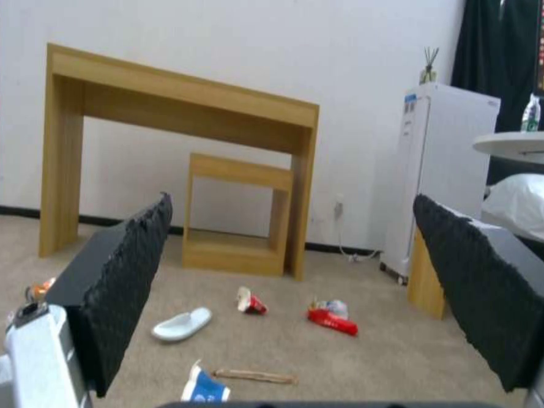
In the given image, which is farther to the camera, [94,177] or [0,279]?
[94,177]

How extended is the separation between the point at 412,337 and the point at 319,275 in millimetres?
643

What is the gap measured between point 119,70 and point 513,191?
9.376 ft

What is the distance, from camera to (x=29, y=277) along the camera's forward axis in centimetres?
119.2

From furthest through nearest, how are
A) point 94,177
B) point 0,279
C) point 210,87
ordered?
point 94,177 > point 210,87 > point 0,279

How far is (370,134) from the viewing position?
93.14 inches

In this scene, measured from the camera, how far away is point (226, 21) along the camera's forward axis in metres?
2.047

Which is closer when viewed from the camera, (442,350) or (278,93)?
(442,350)

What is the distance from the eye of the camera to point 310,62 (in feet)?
7.220

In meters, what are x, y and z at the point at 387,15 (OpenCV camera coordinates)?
(0.900, -1.109, 2.297)

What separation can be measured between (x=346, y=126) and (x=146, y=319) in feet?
5.919

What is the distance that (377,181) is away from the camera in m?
2.422

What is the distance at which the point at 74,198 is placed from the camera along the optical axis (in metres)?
1.672

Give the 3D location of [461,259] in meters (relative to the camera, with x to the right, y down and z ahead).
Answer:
(0.063, 0.014, 0.097)

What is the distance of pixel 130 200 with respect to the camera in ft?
6.625

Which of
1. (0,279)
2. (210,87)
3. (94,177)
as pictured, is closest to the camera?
(0,279)

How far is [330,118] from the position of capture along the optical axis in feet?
7.475

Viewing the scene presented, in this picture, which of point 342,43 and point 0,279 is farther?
point 342,43

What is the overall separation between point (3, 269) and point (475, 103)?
260.6 cm

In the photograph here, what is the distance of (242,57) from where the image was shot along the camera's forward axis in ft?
6.863

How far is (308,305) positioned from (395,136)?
1.536m

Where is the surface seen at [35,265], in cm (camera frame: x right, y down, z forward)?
(-106.2, 20.9, 129.0)

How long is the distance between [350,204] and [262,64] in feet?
3.522
